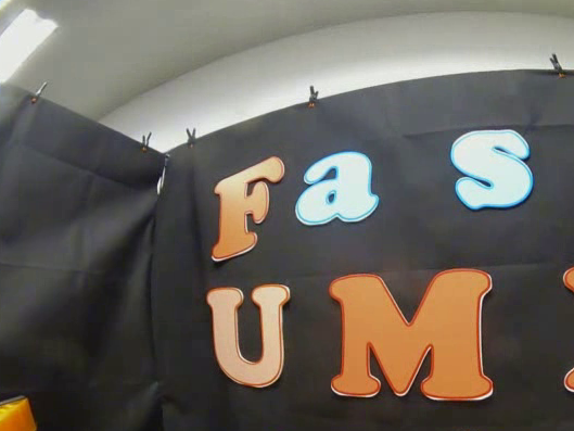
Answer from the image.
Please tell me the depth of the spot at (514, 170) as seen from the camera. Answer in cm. Maybe 68.0cm.
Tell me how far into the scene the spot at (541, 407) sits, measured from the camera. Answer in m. It's 0.424m away.
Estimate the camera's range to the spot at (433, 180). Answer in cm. The camera is 77.1cm from the spot at (433, 180).
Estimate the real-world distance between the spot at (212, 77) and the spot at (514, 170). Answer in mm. ~1778mm
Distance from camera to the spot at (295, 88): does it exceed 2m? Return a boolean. False
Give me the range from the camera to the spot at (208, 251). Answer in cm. It's roughly 104.7cm from the lens.
